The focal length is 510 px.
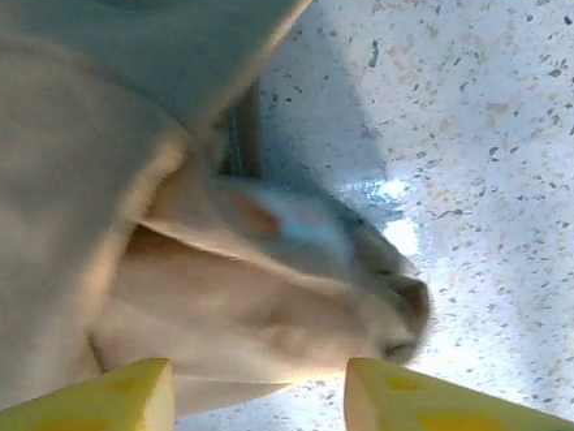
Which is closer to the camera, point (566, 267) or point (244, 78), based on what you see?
point (244, 78)

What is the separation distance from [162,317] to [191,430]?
0.095 m

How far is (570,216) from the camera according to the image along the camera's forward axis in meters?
0.189

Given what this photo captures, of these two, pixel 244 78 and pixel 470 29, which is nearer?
pixel 244 78

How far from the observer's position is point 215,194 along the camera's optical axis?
127 mm

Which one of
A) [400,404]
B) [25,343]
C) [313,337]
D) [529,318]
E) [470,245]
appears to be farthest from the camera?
[529,318]

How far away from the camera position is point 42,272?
125mm

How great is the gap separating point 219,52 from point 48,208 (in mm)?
55

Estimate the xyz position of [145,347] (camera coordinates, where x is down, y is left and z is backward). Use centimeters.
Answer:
(4.2, 4.5, -16.0)

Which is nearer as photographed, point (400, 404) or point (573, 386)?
point (400, 404)

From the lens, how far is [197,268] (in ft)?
0.477

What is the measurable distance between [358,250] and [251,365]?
0.051 meters

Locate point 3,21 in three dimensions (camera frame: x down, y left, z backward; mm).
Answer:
(-45, 65, -111)

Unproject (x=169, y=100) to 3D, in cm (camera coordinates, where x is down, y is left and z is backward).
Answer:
(-2.5, 2.6, -11.1)

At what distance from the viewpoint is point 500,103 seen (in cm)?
16.4

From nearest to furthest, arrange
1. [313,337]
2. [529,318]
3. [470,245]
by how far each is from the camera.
1. [313,337]
2. [470,245]
3. [529,318]

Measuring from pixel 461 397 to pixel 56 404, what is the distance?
58 mm

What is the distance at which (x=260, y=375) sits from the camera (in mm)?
171

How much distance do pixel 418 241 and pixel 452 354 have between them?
0.061m

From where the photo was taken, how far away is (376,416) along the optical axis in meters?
0.073

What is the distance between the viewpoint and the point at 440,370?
0.221 m

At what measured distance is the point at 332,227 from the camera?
0.546 feet

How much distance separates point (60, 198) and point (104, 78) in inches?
1.21
